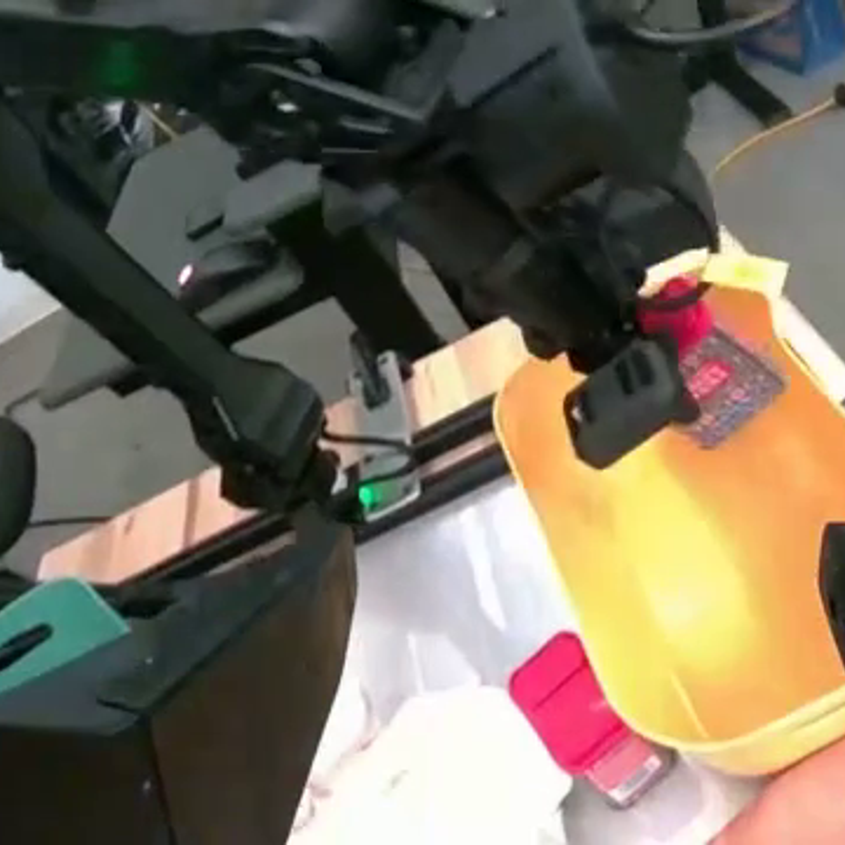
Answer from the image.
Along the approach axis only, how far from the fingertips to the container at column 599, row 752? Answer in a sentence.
The remaining forward travel before the fingers are even with the container at column 599, row 752 is 19.7 cm.

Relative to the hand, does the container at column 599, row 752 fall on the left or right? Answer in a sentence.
The lateral correction needed for the container at column 599, row 752 is to the right.

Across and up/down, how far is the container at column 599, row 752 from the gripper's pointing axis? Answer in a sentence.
To line the gripper up with the container at column 599, row 752 in its own frame, it should move 2.7 cm right and 22.7 cm down.

